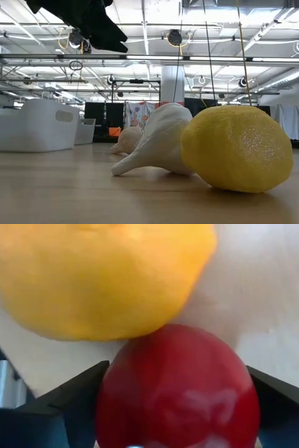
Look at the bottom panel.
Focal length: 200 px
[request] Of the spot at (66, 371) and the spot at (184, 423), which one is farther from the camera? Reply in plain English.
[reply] Checking the spot at (184, 423) against the spot at (66, 371), the farther from the camera turns out to be the spot at (66, 371).
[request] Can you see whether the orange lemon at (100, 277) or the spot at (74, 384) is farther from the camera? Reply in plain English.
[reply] Of the pair the orange lemon at (100, 277) and the spot at (74, 384), the one farther out is the spot at (74, 384).
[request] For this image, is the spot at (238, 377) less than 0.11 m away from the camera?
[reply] Yes
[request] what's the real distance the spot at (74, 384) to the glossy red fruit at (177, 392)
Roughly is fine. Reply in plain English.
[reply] In the real scene, the spot at (74, 384) and the glossy red fruit at (177, 392) are separated by 0.04 m, point to point.
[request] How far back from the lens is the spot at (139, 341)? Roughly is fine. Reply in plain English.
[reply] The distance from the camera to the spot at (139, 341) is 0.08 m.
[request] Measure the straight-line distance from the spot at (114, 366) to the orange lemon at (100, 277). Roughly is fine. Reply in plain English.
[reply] The direct distance between the spot at (114, 366) and the orange lemon at (100, 277) works out to 0.04 m.
